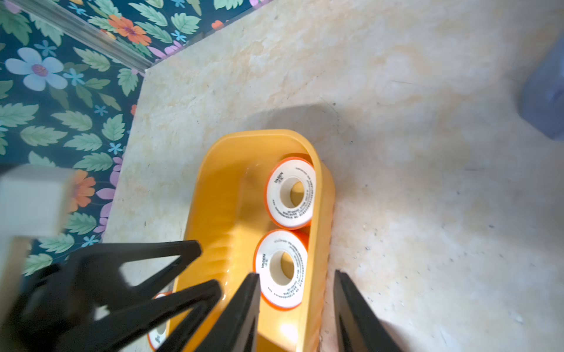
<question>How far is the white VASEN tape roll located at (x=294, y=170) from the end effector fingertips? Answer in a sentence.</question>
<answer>The separation between the fingertips and the white VASEN tape roll located at (x=294, y=170) measures 0.119 m.</answer>
